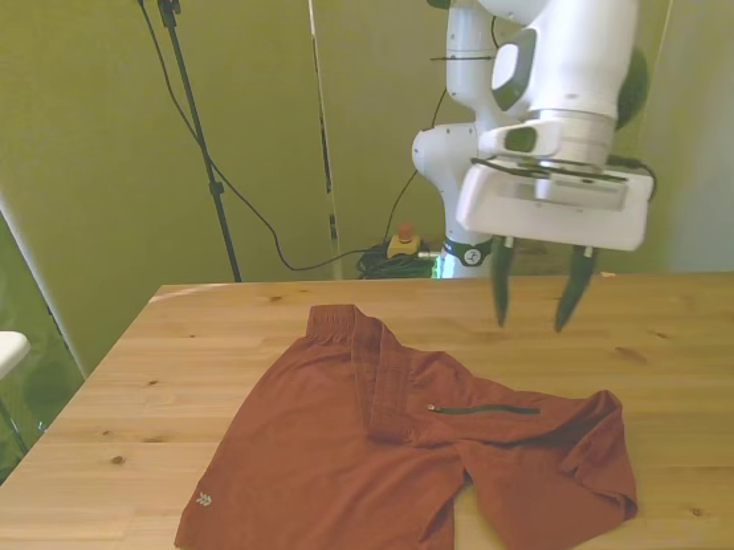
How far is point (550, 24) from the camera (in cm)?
48.7
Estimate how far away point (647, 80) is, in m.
0.579
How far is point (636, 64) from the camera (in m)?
0.568
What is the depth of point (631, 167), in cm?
54.1
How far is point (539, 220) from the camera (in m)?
0.535
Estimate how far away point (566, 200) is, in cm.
53.4
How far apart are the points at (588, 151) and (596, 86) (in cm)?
5.8
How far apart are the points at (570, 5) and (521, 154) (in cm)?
13.5
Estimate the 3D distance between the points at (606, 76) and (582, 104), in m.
0.033
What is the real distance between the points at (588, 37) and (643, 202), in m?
0.172
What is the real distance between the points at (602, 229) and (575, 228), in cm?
2.9
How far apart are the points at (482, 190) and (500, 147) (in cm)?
4.4
